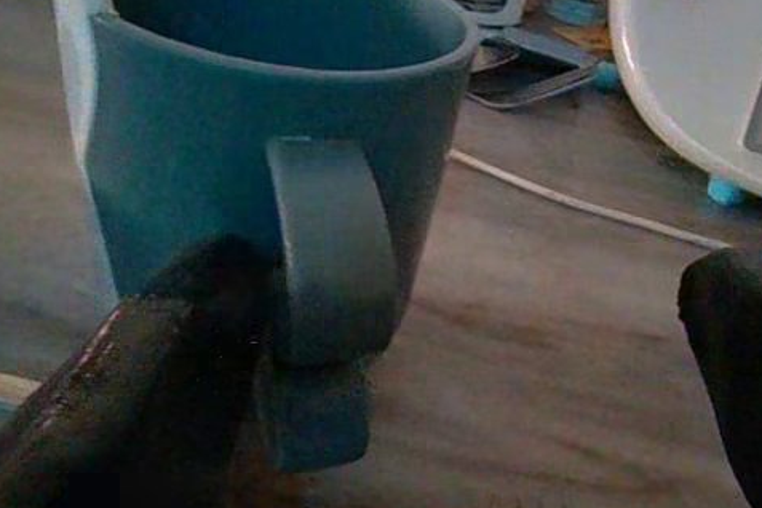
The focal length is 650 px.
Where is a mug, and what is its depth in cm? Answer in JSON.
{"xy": [264, 91], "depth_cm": 9.0}
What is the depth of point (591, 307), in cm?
21.1
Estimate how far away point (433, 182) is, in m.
0.131
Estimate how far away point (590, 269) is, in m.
0.229
